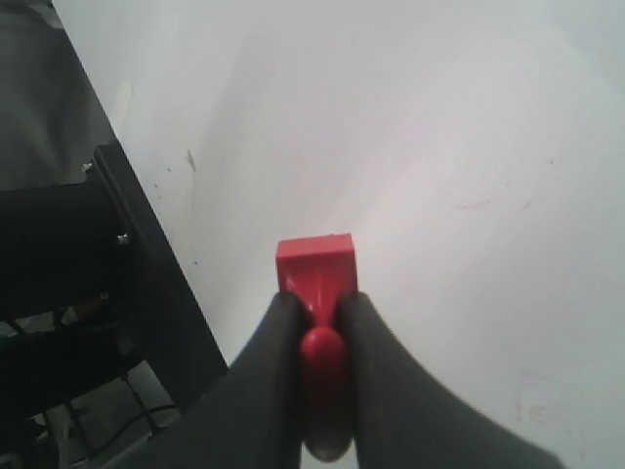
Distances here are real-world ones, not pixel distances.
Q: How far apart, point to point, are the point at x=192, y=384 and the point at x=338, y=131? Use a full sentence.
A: Between the point at x=192, y=384 and the point at x=338, y=131, the distance is 22.5cm.
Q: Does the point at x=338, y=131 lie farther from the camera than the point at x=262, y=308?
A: nope
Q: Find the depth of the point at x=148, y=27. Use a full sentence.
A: Looking through the camera, the point at x=148, y=27 is about 33.0cm away.
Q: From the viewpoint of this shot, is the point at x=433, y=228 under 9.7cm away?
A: nope
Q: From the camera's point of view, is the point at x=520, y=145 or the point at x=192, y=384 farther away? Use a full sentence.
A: For the point at x=192, y=384 versus the point at x=520, y=145, the deeper object is the point at x=192, y=384.
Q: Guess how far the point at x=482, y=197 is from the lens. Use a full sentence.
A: Seen from the camera, the point at x=482, y=197 lies at a depth of 15.8cm.
